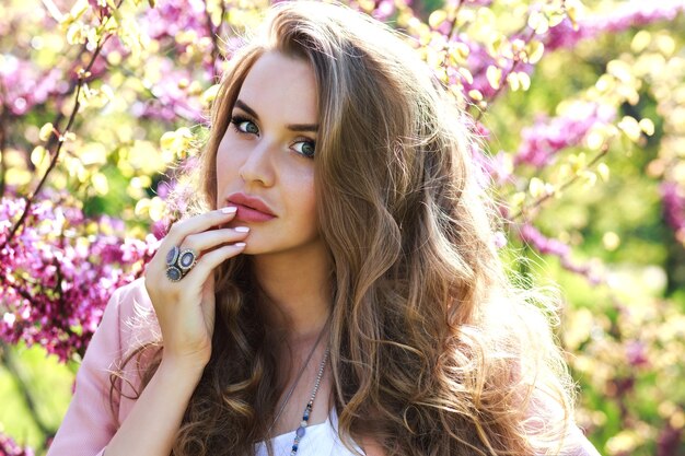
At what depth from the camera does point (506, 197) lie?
3033 mm

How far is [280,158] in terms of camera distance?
6.70 ft

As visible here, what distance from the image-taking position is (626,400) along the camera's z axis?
528cm

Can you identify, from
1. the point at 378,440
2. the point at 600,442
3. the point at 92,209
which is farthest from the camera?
the point at 600,442

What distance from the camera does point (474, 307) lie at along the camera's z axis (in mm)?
2299

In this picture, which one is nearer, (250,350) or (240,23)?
(250,350)

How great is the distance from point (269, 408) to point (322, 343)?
7.5 inches

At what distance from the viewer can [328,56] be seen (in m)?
2.09

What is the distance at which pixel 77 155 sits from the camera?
2.87m

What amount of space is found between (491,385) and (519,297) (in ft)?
1.05

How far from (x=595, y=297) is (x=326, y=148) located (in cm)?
379

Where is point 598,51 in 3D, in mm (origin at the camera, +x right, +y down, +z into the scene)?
(1650, -1137, 6734)

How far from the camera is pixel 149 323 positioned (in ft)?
7.27

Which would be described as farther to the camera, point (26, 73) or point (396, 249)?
point (26, 73)

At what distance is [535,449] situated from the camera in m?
2.21

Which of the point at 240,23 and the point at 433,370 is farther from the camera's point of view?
the point at 240,23

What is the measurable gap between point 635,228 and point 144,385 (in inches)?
216

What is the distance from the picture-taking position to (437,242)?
225 centimetres

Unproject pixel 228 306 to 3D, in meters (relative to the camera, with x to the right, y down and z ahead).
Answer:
(-0.25, 0.17, 2.25)

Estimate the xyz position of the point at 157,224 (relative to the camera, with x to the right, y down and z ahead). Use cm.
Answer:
(-47, -1, 262)

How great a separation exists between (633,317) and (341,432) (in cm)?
320

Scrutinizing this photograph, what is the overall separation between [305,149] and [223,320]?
1.47 ft

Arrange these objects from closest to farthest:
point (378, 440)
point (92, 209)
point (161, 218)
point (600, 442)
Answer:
point (378, 440) → point (161, 218) → point (92, 209) → point (600, 442)
